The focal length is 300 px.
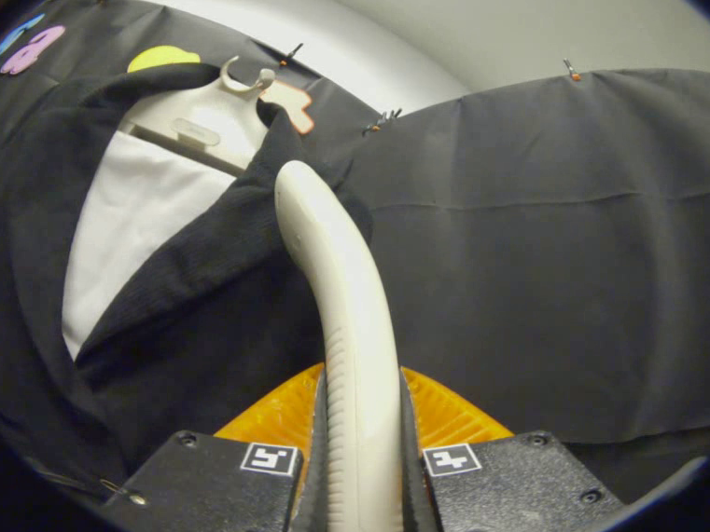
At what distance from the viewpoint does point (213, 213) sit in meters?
0.18

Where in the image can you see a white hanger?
(202, 118)

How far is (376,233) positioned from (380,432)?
0.49 m

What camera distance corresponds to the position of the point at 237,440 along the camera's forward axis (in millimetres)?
71

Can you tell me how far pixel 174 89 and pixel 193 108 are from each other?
0.04 metres

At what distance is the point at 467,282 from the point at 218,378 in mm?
336

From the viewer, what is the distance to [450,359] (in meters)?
0.36

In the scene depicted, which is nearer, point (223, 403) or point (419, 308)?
point (223, 403)

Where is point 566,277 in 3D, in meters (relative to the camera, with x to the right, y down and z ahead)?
(0.261, 0.020, 0.305)

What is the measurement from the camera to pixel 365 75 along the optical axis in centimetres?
84.3

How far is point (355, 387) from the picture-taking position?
10.1cm

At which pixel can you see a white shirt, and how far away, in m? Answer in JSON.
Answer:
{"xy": [132, 225], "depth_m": 0.159}

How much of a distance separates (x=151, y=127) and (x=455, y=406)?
28.8 cm

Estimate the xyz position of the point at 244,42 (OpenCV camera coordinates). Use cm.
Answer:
(-31.2, -68.0, 53.7)

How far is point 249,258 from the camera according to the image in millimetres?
192

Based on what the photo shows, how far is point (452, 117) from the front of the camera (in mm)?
567

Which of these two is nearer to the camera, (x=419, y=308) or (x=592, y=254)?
(x=592, y=254)

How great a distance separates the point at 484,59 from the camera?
3.952 ft

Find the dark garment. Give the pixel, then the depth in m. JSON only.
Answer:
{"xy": [184, 309], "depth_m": 0.166}

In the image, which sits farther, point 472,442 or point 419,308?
point 419,308
